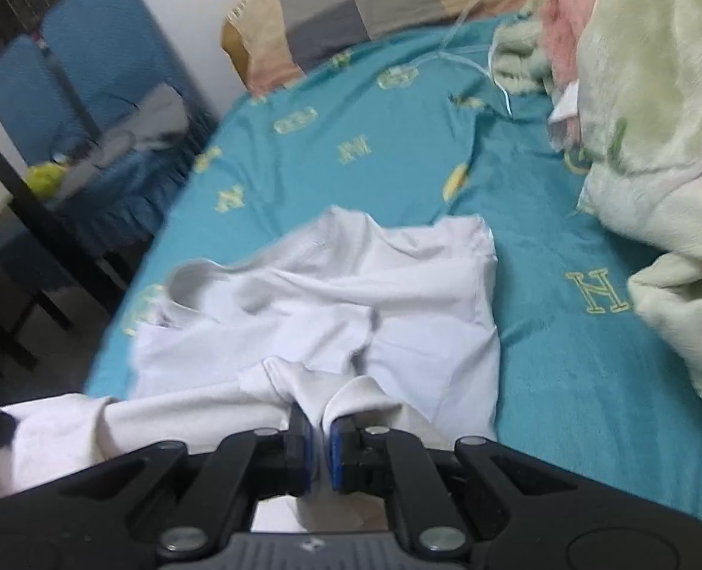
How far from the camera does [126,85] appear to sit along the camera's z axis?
1.15 metres

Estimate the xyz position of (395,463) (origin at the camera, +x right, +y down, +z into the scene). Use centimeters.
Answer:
(0.9, 3.5, 8.1)

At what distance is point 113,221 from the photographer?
1079 mm

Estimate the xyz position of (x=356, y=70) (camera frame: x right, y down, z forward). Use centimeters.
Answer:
(1.6, -39.9, 75.7)

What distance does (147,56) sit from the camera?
111.3 centimetres

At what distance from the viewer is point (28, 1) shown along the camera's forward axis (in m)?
1.01

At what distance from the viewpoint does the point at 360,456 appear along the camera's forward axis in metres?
0.09

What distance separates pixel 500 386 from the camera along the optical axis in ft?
0.93

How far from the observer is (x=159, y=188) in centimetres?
102.3

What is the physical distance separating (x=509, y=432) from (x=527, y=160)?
32.1cm

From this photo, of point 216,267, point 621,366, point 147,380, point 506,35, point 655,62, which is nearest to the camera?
point 655,62

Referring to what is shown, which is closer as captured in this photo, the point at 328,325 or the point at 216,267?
the point at 328,325

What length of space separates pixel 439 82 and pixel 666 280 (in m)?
0.53

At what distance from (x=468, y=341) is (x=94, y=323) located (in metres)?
1.42

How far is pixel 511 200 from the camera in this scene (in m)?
0.41

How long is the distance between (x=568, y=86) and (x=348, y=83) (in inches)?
17.86

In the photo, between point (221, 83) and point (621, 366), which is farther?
point (221, 83)

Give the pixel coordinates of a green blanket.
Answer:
(675,115)
